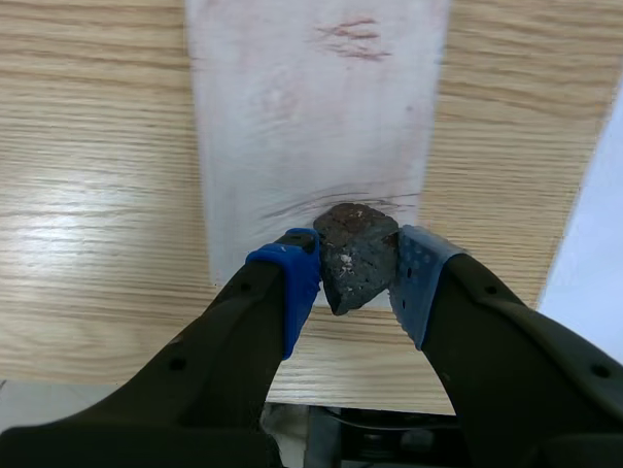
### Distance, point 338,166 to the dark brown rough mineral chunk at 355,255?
0.031 m

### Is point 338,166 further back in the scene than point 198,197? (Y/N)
N

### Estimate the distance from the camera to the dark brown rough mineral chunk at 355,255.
0.124 m

